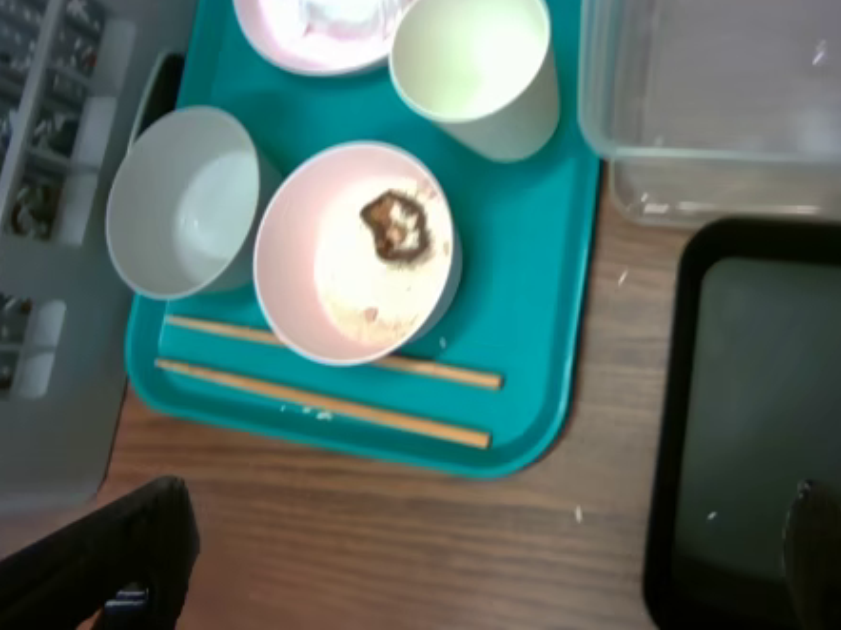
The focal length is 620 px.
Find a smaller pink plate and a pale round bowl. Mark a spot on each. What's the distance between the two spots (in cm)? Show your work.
Smaller pink plate: at (309, 52), depth ≈ 41.2 cm
Pale round bowl: at (195, 183), depth ≈ 42.6 cm
Gap across the image ≈ 11.9 cm
Depth gap = 42.6 − 41.2 = 1.4 cm
Straight-line distance = √(gap across the image² + depth gap²) = √(11.9² + 1.4²) = 12.0 cm
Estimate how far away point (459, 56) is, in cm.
30.9
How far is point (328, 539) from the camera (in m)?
0.36
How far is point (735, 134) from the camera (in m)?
0.32
